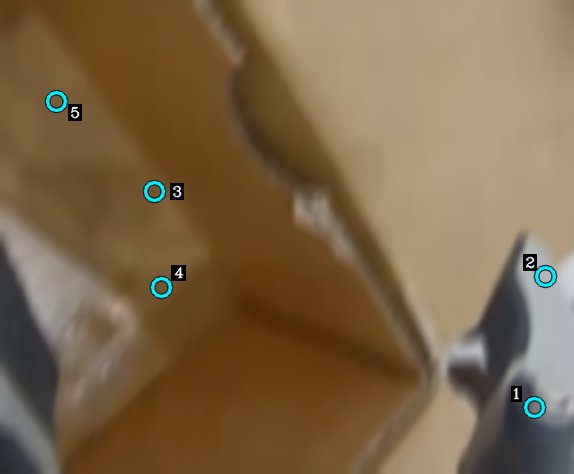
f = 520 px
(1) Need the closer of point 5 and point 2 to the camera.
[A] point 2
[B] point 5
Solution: A
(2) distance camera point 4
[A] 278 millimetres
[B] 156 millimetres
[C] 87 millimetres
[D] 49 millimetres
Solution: A
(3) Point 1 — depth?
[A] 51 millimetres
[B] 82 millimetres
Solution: B
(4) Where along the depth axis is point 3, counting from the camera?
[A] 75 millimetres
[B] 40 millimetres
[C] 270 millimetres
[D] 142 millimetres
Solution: C
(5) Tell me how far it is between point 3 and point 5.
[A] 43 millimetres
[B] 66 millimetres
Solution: B
